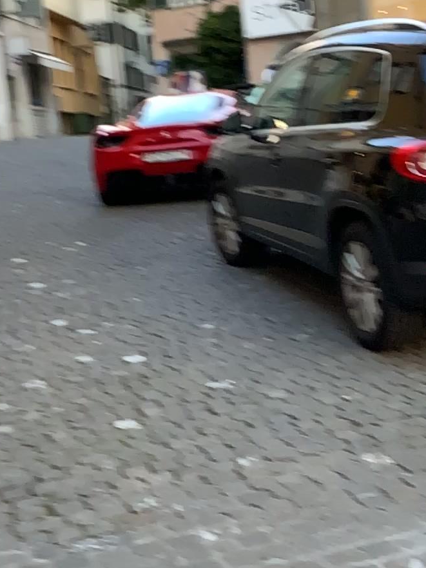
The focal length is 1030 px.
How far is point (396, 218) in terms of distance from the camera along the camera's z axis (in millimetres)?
4821

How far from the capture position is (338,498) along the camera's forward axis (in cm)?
348

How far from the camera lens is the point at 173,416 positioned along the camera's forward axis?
445cm

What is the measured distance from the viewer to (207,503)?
349 cm

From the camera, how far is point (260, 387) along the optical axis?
4.78 meters
